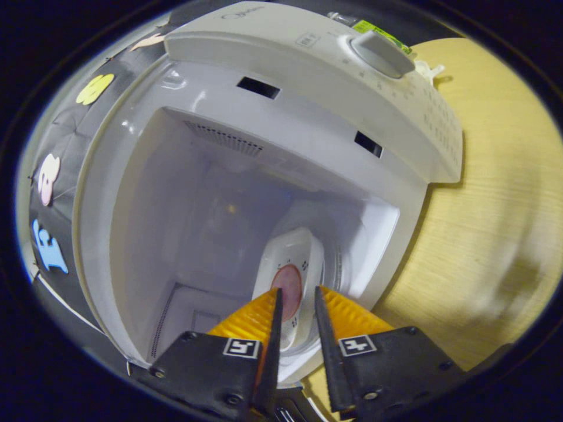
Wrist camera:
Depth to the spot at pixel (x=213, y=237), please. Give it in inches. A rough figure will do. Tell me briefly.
It's about 16 inches away.
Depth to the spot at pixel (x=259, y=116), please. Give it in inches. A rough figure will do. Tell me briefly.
It's about 3 inches away.
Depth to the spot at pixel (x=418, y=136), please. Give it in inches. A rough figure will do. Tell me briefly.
It's about 3 inches away.
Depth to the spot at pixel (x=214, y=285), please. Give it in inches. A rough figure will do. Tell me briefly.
It's about 16 inches away.
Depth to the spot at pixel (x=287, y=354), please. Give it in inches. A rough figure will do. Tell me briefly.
It's about 6 inches away.
